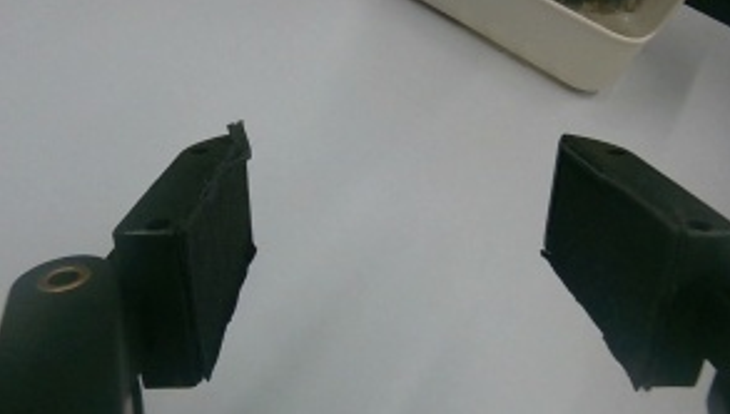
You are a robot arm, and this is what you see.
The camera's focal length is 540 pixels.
Query: Who is nearer to the camera, the tray at pixel (534, 6) or pixel (93, 110)?
Result: Pixel (93, 110).
Query: Report the depth value at pixel (457, 372). (in m) Roughly is fine.
Result: Roughly 0.22 metres.
Query: In three-dimensional space, how far apart are the tray at pixel (534, 6) and pixel (250, 23)? (in m) Roughly is fine.
Result: Roughly 0.17 metres.
Query: Which is closer to the camera if you compare pixel (332, 293) and pixel (250, 23)?
Result: Pixel (332, 293).
Query: For this image, determine the depth of pixel (437, 98). (in m) Roughly is fine.
Result: Roughly 0.32 metres.
Query: Guess how far pixel (267, 193) is from the lens. (in m) Roughly is fine.
Result: Roughly 0.25 metres.
Query: Kindly provide the distance between pixel (93, 110) and pixel (437, 98). (in m) Roughly is fine.
Result: Roughly 0.19 metres.
Query: Camera distance of pixel (407, 193)? (in m) Roughly is fine.
Result: Roughly 0.27 metres.
